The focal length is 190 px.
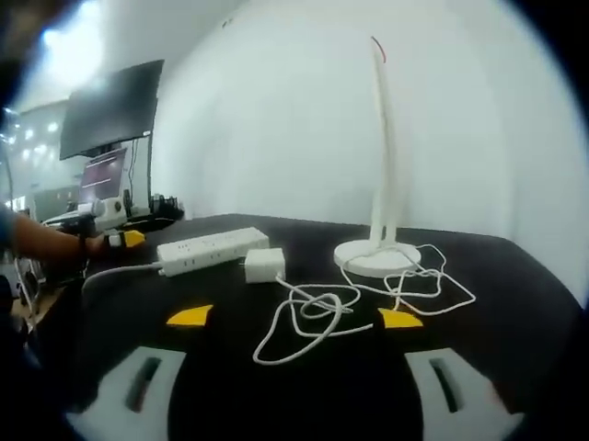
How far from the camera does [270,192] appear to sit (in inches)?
33.00

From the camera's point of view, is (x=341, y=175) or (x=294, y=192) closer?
(x=341, y=175)

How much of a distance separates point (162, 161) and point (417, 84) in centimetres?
220.2

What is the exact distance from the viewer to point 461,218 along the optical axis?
0.429m

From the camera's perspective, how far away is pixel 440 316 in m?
0.131

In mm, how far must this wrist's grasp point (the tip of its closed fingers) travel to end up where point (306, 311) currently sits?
55

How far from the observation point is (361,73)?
1.727 ft

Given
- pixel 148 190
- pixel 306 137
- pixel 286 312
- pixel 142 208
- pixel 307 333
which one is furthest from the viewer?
pixel 148 190

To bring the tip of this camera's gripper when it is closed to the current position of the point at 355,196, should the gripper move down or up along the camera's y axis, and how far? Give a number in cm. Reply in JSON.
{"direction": "up", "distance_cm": 14.6}

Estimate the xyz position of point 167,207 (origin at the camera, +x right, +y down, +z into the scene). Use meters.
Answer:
(-1.005, -0.125, 1.292)

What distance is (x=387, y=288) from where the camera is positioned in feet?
0.661

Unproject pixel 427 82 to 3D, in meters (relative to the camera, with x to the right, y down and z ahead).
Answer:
(0.438, -0.467, 0.402)

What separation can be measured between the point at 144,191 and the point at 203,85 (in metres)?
1.765

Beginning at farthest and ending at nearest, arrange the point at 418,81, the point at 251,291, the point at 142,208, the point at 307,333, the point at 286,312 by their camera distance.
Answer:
the point at 142,208
the point at 418,81
the point at 251,291
the point at 286,312
the point at 307,333

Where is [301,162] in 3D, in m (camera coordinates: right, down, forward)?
(0.024, -0.236, 0.728)

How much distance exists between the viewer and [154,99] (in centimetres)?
50.4

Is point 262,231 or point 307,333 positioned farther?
point 262,231

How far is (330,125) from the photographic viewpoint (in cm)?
63.6

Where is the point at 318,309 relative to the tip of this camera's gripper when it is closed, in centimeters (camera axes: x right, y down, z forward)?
(1.2, 2.9, 4.9)

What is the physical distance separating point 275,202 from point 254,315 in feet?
2.249

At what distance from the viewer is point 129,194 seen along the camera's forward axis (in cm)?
109.2

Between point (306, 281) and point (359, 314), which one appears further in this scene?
point (306, 281)

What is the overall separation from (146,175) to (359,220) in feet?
8.874

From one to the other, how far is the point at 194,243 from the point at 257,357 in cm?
24.4

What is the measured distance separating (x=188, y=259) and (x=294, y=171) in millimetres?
582

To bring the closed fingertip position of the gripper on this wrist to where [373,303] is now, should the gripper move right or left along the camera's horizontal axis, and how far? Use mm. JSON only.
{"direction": "right", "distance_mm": 69}

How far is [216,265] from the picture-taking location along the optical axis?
0.288 metres
